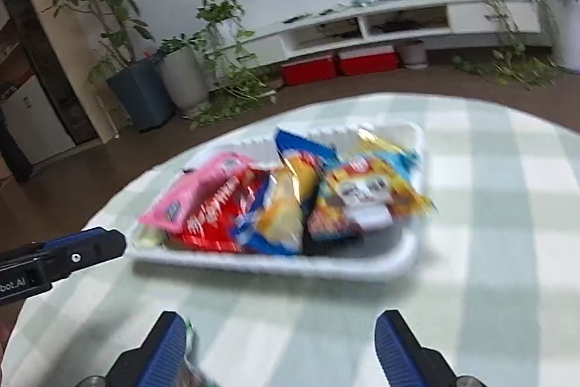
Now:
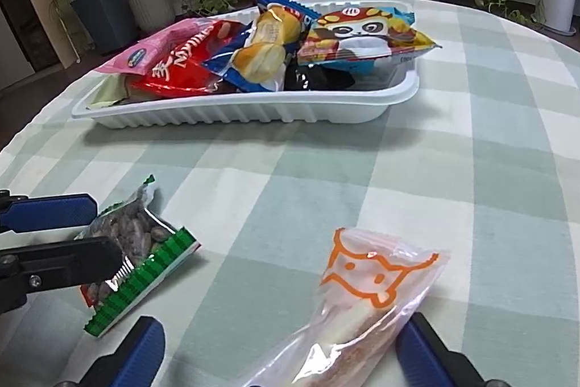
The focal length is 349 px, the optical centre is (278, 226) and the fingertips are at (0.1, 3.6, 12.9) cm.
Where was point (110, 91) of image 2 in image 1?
[152, 233]
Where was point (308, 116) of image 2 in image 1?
[323, 276]
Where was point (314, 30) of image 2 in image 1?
[323, 197]
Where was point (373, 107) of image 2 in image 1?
[376, 270]
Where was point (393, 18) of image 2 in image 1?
[394, 175]
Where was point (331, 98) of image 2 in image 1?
[341, 265]
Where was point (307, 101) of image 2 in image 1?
[321, 267]
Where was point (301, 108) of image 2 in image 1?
[316, 270]
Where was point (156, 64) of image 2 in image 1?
[190, 217]
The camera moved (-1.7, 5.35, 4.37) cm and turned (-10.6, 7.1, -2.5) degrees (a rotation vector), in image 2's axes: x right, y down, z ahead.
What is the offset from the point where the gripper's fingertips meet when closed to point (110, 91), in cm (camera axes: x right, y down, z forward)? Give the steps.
Match in image 1: (152, 233)
Lens distortion: too large to triangulate
Depth by eye ~ 24.3 cm
Right of the camera ~ -13.6 cm
Down from the camera ~ -10.9 cm
From the fingertips = (right, down, depth) - fingertips = (-13.6, -10.9, 24.3) - (0.1, 3.6, 12.9) = (-13.7, -14.5, 11.4) cm
Between the fingers? no
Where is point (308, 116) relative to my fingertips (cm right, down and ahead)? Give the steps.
Match in image 1: (323, 276)
Lens distortion: small
With the camera's turn undone = (323, 276) rotated by (10.6, -7.1, 2.5) degrees = (278, 212)
Shift in y = 212 - 116 = 96 px
Pixels from centre = 212 - 226 = -14 px
Depth = (focal length * move down - pixels from centre * move ahead) / shift = (349 * 5.35 - (-14) * 4.37) / 96 = (1867.15 - (-61.18)) / 96 = 1928.33 / 96 = 20.1 cm
Right of the camera ~ 1.8 cm
Down from the camera ~ -6.6 cm
From the fingertips = (right, down, depth) - fingertips = (1.8, -6.6, 20.1) - (0.1, 3.6, 12.9) = (1.7, -10.2, 7.2) cm
Between the fingers? no
